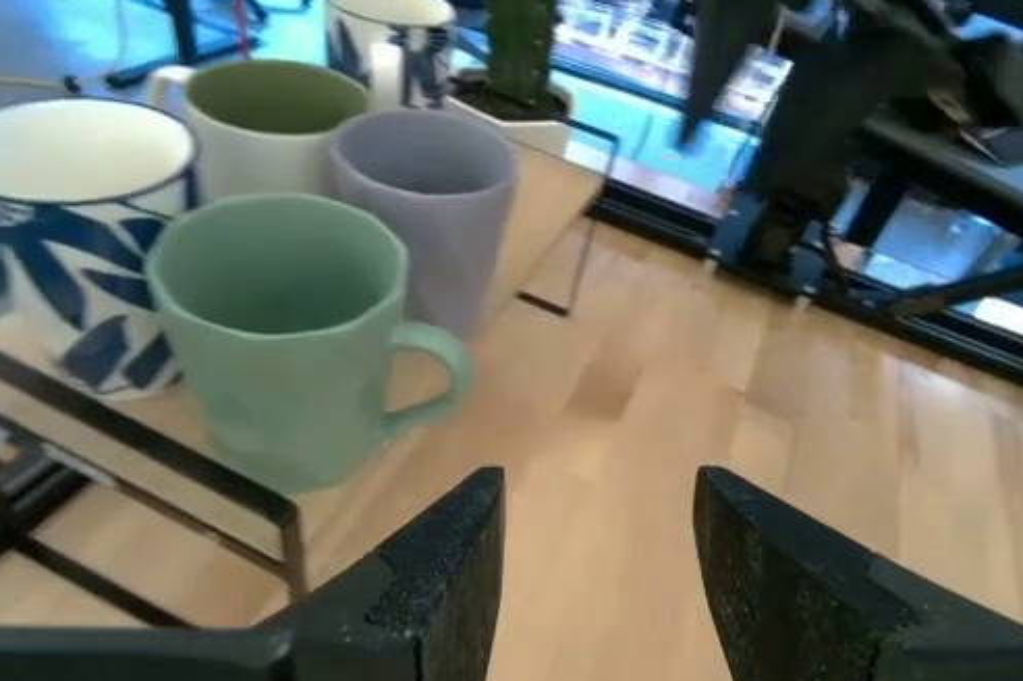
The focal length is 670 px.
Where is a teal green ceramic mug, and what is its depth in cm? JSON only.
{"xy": [277, 270], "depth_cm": 27.5}
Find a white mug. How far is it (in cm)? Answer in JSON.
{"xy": [268, 106], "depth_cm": 37.2}
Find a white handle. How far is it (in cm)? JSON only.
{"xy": [167, 77], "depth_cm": 35.4}
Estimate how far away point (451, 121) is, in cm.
34.7
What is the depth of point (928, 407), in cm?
66.4
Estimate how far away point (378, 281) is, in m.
0.267
